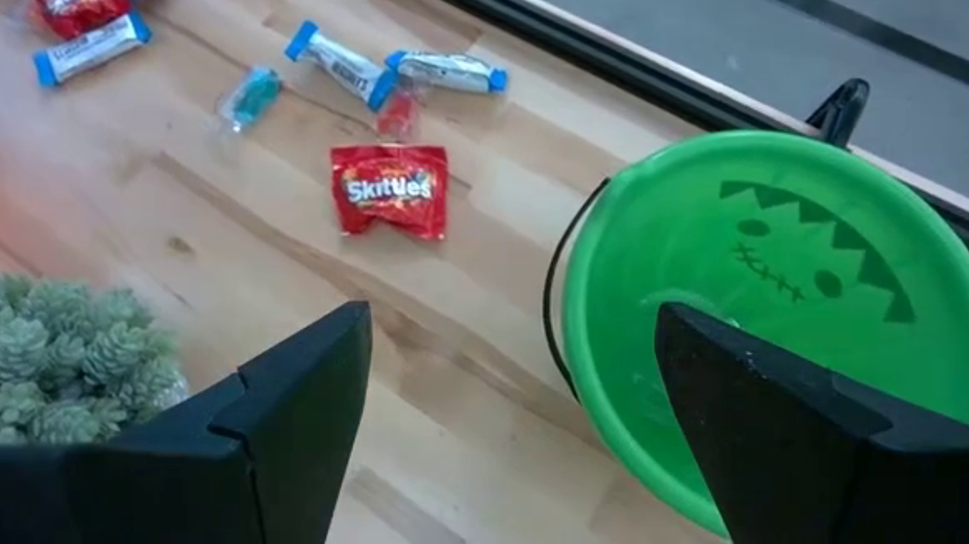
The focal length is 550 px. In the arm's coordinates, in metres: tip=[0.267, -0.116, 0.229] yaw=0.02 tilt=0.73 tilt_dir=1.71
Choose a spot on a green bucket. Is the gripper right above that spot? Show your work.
Green bucket: pixel (765, 311)
Where the gripper would land: (535, 409)
Error right in the image ≈ 0.138 m
Error up in the image ≈ 0.053 m
Image right, in the arm's axes = (cos(yaw), sin(yaw)) = (cos(0.02), sin(0.02)) = (1.000, 0.020)
Image up, in the arm's axes = (-sin(yaw), cos(yaw)) = (-0.020, 1.000)
Move = error right × image right + error up × image up = 0.138 × (1.000, 0.020) + 0.053 × (-0.020, 1.000) = (0.137, 0.056) m
Target = tip + move = (0.267, -0.116) + (0.137, 0.056) = (0.404, -0.060) m
Length of the move = √(0.137² + 0.056²) = 0.148 m
Lined up (within 0.02 m)? 0.148 ≥ 0.02, so no
